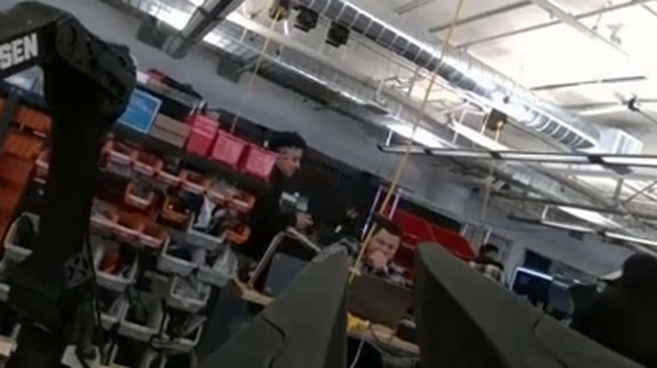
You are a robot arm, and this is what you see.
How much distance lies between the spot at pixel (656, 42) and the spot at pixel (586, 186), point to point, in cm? 186.8
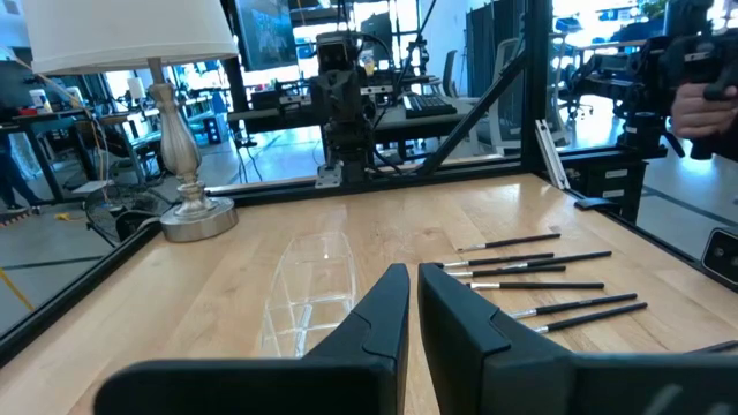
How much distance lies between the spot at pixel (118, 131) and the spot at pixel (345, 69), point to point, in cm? 451.5
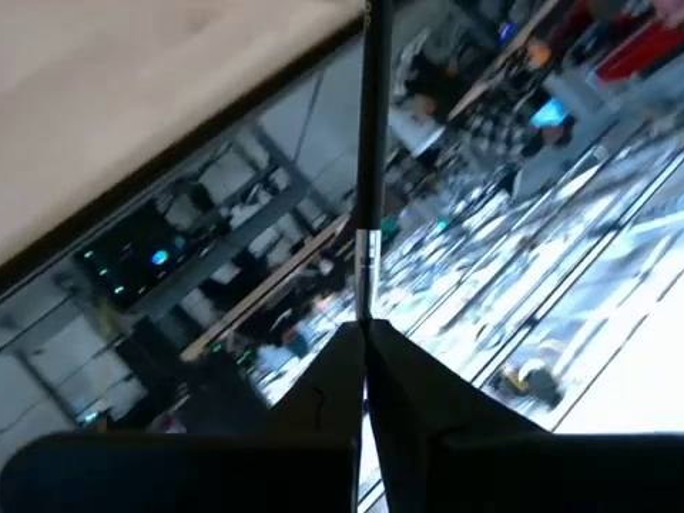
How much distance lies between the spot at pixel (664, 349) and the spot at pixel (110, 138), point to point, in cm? 390.4
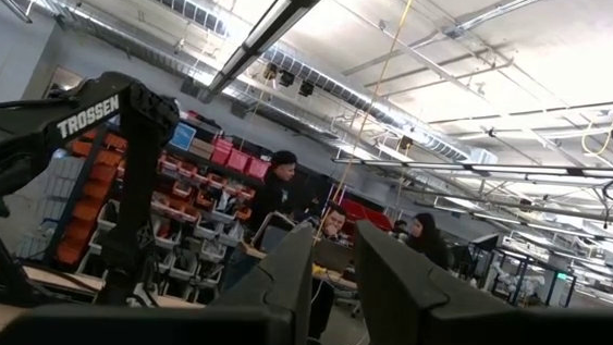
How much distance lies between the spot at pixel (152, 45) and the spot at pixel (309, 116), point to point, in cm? 216.5
